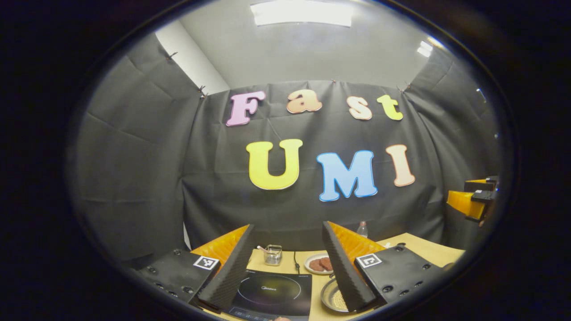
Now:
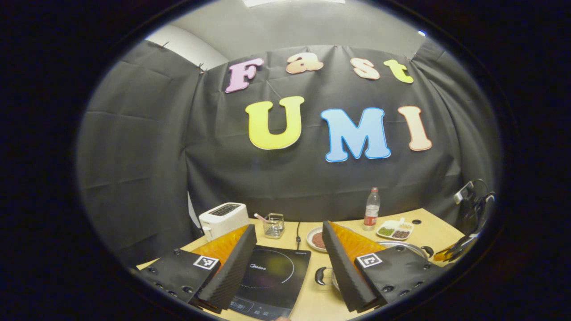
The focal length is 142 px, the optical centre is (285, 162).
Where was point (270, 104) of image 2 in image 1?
[270, 145]
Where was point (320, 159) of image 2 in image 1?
[314, 198]
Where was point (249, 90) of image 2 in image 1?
[249, 126]
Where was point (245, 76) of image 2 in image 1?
[247, 110]
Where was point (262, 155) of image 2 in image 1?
[260, 193]
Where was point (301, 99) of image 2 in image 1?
[300, 142]
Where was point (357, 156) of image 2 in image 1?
[347, 195]
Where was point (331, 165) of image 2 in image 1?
[324, 203]
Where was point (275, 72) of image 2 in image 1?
[275, 110]
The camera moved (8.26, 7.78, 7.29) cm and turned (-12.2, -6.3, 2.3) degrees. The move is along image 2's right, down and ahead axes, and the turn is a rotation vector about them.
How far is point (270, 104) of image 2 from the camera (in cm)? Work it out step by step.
Match in image 1: (270, 145)
Lens distortion: too large to triangulate
Depth by eye: about 77.7 cm
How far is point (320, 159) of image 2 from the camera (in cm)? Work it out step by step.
Match in image 1: (314, 198)
Lens distortion: too large to triangulate
Depth by eye: about 73.6 cm
